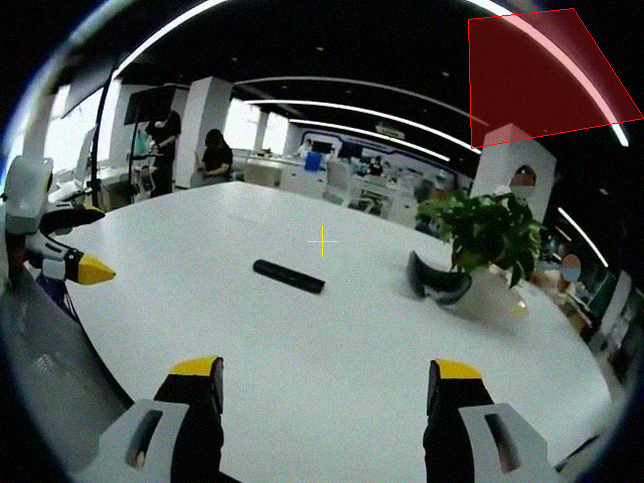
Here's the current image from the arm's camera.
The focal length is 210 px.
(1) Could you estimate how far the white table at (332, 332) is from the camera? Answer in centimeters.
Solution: 31
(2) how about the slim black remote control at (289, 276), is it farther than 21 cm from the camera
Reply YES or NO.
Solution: YES
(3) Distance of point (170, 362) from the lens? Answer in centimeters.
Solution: 18
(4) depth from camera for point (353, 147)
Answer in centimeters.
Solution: 493
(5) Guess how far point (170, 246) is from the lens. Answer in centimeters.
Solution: 41
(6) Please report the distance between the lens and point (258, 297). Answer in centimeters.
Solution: 34
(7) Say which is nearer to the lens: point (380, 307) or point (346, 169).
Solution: point (380, 307)
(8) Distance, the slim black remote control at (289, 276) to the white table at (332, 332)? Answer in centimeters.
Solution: 15
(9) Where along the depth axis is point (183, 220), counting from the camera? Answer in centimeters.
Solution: 54
